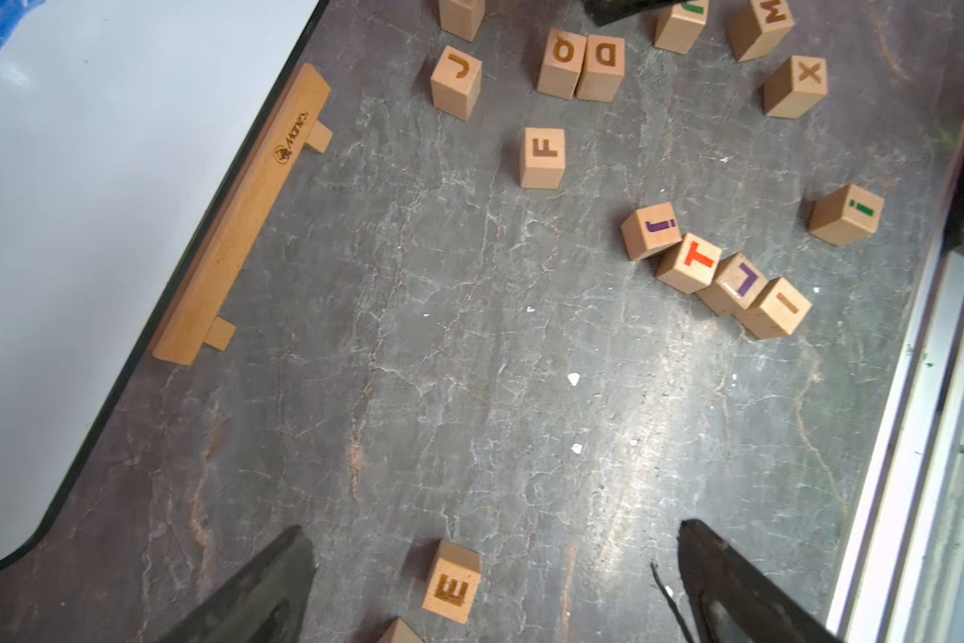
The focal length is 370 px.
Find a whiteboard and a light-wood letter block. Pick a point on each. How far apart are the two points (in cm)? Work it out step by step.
Whiteboard: at (117, 95), depth ≈ 18.1 cm
Light-wood letter block: at (456, 564), depth ≈ 23.6 cm
Offset in the image plane ≈ 29.3 cm
Depth offset = 23.6 - 18.1 = 5.5 cm
Distance = √(offset in the image plane² + depth offset²) = √(29.3² + 5.5²) = 29.8 cm
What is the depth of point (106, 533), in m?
0.25
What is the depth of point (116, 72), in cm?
17.8
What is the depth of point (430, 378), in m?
0.28
